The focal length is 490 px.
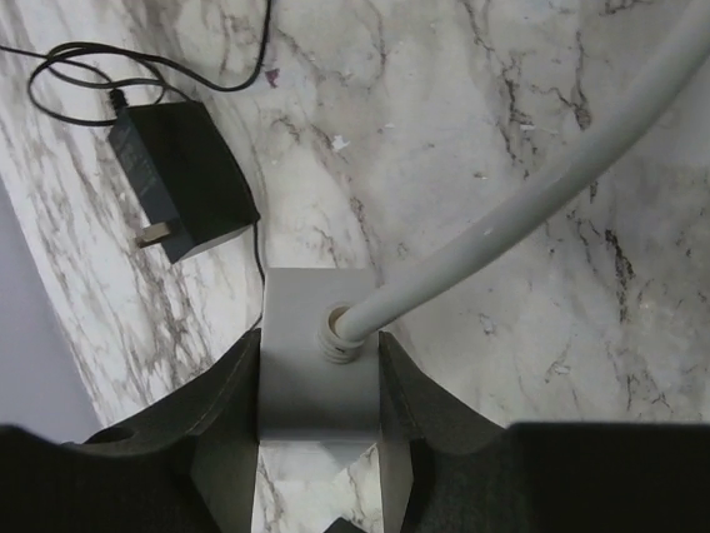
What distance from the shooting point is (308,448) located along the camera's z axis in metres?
0.128

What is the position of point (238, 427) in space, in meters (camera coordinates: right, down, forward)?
(-0.024, 0.033, 0.099)

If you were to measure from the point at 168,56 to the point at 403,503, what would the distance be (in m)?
0.265

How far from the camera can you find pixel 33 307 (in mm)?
602

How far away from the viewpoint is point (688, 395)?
15.2 centimetres

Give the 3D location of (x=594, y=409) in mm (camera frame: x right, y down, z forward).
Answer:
(85, 51, 174)

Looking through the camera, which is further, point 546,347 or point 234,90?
point 234,90

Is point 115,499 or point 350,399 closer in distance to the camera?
point 115,499

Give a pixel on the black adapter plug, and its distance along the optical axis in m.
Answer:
(179, 179), 0.234 m

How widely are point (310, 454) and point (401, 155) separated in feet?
0.373

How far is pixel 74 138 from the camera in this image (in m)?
0.380

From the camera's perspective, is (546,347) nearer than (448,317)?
Yes

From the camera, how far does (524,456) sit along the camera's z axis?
0.115 feet

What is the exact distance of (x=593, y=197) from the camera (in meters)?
0.151

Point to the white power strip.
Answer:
(316, 392)

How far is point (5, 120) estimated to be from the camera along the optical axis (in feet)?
1.546

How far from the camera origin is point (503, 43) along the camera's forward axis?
15.2cm

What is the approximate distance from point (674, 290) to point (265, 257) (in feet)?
0.625
